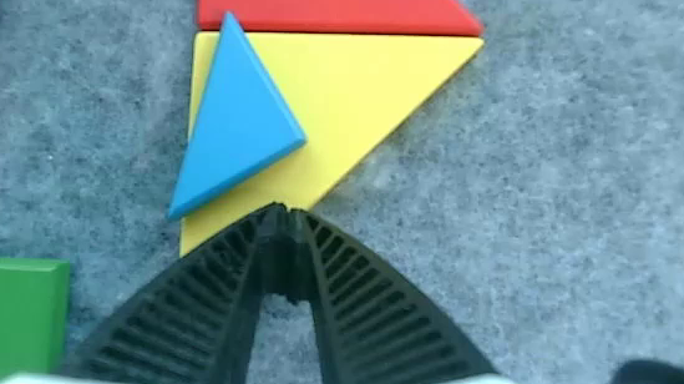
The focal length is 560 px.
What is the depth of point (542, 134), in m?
0.134
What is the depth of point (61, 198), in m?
0.137
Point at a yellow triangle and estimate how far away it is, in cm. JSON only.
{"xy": [349, 87], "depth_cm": 12.7}
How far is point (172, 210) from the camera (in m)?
0.118
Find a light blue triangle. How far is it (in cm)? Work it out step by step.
Position in the image: (247, 129)
Endpoints: (197, 115), (300, 144)
Size in pixels = sqrt((300 - 197)^2 + (144 - 115)^2) = 107 px
True size: about 2.3 cm
Distance = focal length * true size / size in pixels = 560 * 2.3 / 107 = 12.0 cm
